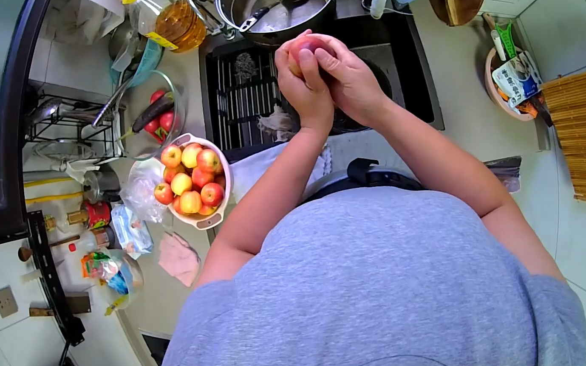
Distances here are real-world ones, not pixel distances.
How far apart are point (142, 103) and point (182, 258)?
21.23 inches

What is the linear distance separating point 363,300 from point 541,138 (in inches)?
31.72

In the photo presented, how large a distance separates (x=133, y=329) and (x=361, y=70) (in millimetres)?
1219

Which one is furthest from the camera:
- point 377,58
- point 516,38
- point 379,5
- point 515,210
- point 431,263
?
point 377,58

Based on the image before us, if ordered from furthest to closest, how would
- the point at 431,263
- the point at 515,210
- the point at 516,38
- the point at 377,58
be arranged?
1. the point at 377,58
2. the point at 516,38
3. the point at 515,210
4. the point at 431,263

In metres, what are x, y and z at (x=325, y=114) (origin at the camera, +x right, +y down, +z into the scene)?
(0.044, -0.094, 0.349)

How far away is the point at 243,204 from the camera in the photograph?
37.4cm

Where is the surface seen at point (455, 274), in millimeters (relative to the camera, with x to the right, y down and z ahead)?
(126, 73, 167)

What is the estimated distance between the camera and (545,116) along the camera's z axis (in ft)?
1.435

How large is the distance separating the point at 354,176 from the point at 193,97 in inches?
23.28

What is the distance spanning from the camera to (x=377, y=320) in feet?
0.545

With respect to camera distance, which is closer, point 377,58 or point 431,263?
point 431,263

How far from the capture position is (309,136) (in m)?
0.363

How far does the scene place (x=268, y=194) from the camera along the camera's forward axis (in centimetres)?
36.5

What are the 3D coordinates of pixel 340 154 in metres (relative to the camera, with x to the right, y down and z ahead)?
(0.120, -0.074, 0.656)

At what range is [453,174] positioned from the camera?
0.300m

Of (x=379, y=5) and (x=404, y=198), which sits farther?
(x=379, y=5)

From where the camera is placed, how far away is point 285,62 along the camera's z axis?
338 mm

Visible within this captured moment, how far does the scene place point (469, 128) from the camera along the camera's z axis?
0.615 m

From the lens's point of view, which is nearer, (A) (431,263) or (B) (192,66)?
(A) (431,263)

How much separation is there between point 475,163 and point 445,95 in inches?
16.19

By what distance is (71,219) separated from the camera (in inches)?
25.37

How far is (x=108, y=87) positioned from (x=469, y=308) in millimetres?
1024
